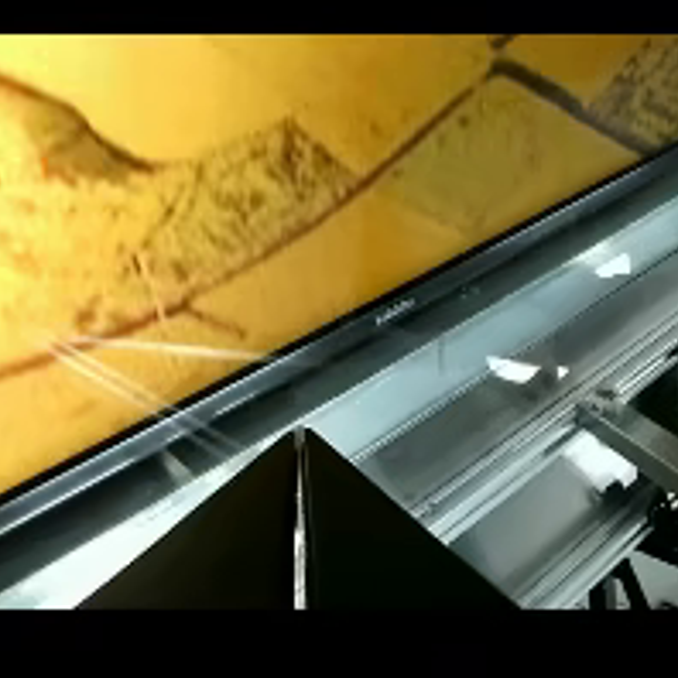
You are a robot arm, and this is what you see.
1. How far away does the spot at pixel 97,138 sit from the point where this was shot? Use meters.
~0.310 m.
2. In this picture, how far from the camera is the spot at pixel 570,279? Use meters.
~0.520 m.
3. Checking: how far is the spot at pixel 416,409 from the spot at pixel 570,77? Use meters.
~0.224 m.
4. Report the point-to-point distance between the spot at pixel 255,344 and the spot at pixel 29,231. Use meters.
~0.124 m.
5. From this vantage point, how far off is the spot at pixel 570,77? Use meters.
~0.500 m.
